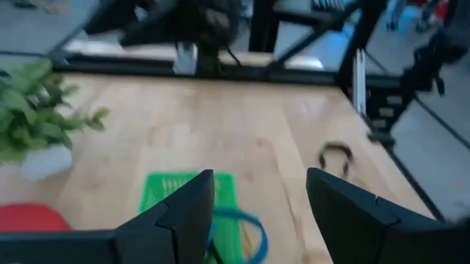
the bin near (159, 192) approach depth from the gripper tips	17.5 cm
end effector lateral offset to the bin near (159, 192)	11.4 cm to the left
